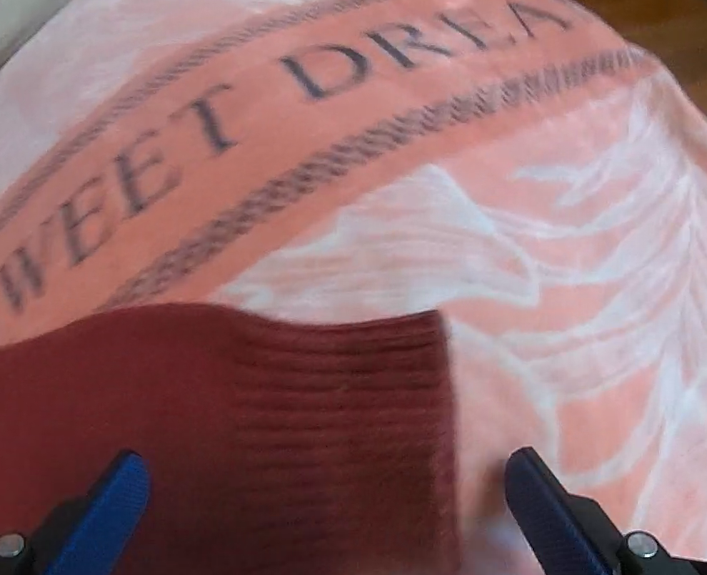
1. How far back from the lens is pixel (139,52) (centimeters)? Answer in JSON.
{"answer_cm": 20.0}
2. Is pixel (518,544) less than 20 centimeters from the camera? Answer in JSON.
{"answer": true}
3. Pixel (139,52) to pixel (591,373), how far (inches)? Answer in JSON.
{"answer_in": 10.2}
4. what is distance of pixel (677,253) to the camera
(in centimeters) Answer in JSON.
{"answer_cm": 11.8}
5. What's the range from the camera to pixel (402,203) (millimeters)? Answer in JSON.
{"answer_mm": 134}
